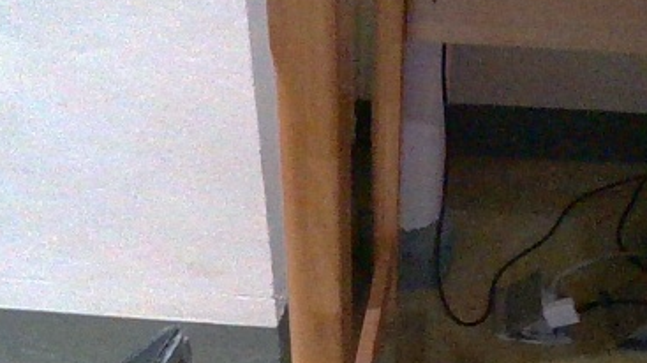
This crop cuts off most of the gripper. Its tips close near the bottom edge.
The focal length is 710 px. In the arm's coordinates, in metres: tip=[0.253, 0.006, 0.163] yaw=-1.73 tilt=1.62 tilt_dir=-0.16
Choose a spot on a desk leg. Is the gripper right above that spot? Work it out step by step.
Desk leg: at (311, 222)
Going straight down, the gripper lands: below the image
Gap right in the image ≈ -0.060 m
Gap up in the image ≈ 0.294 m
Image right, in the arm's axes = (cos(yaw), sin(yaw)) = (cos(-1.73), sin(-1.73)) = (-0.159, -0.987)
Image up, in the arm's axes = (-sin(yaw), cos(yaw)) = (0.987, -0.159)
Move = gap right × image right + gap up × image up = -0.060 × (-0.159, -0.987) + 0.294 × (0.987, -0.159) = (0.300, 0.012) m
New position = tip + move = (0.253, 0.006) + (0.300, 0.012) = (0.553, 0.018) m
Length of the move = √(0.300² + 0.012²) = 0.300 m
Lined up (within 0.02 m)? 0.300 ≥ 0.02, so no
